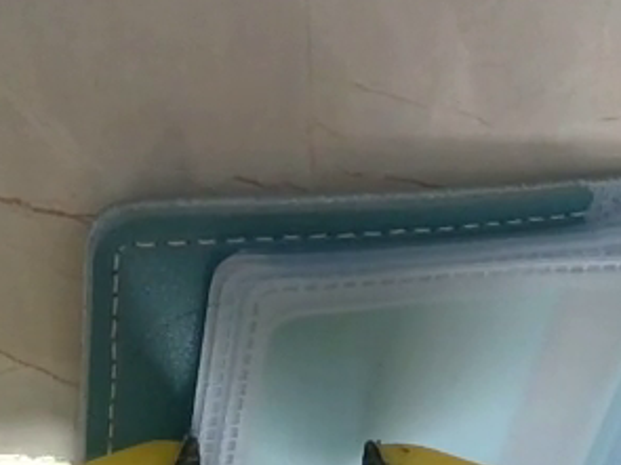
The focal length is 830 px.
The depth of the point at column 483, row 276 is 9.7 centimetres.
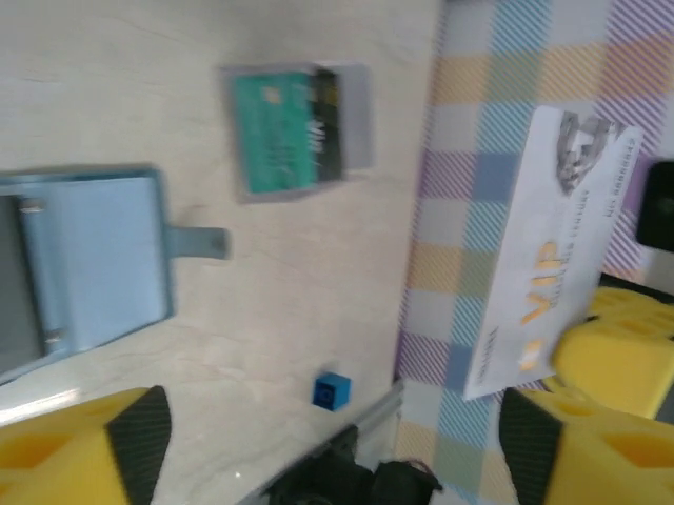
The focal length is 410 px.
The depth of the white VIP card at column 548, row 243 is 12.1 centimetres.
